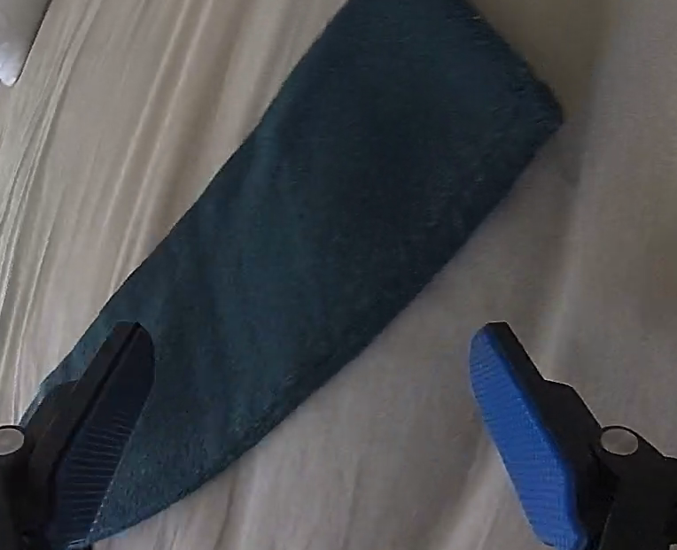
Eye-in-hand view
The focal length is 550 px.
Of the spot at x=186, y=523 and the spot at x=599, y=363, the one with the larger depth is the spot at x=186, y=523.
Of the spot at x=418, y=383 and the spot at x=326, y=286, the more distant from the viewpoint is the spot at x=326, y=286.
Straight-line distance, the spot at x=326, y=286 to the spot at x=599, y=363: 10 cm.
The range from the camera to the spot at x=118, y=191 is 36 cm.
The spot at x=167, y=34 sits 37 cm from the camera.
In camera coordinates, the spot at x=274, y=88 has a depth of 24 cm.
